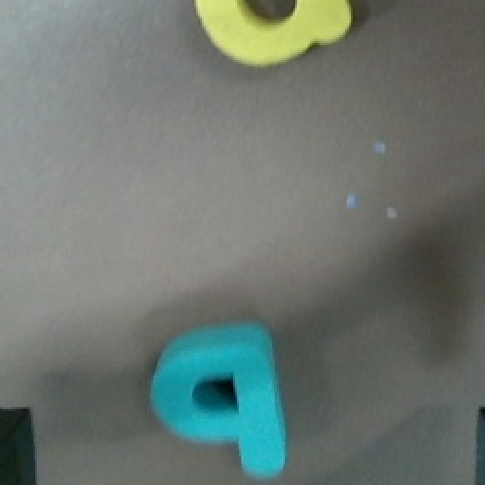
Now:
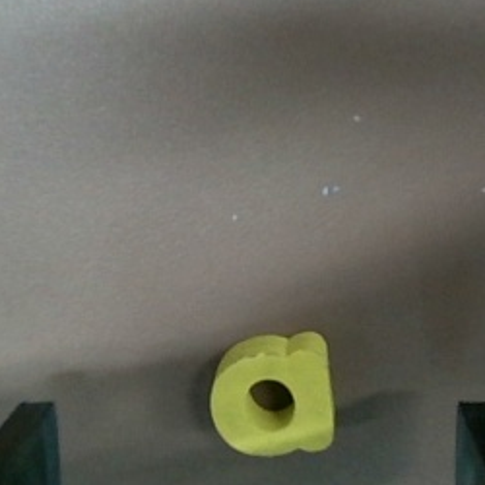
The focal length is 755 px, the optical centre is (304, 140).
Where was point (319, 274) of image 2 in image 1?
out of view
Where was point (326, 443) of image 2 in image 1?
[347, 28]
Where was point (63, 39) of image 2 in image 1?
out of view
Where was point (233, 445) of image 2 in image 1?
[241, 59]
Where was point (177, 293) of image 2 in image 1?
out of view
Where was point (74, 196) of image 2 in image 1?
out of view
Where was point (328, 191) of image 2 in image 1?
out of view
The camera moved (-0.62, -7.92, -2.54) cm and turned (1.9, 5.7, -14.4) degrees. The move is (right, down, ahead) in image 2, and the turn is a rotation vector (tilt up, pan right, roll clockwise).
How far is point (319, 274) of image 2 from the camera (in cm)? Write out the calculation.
Same point in image 1: out of view, so can't triangulate
Depth by eye ≈ 15.8 cm
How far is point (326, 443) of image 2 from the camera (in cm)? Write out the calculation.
Same point in image 1: (347, 28)
Lens distortion: small
Corrected for the turn = (347, 28) rotated by (-1.9, -5.7, 14.4) degrees = (296, 58)
Shift in y = 58 − 443 = -385 px
Pixels from centre = 58 − 140 = -82 px
Depth = (focal length × move down − pixels from centre × move ahead) / shift = (755 × (-7.92) − (-82) × (-2.54)) / (-385) = (-5979.6 − 208.28) / (-385) = -6187.88 / (-385) = 16.1 cm
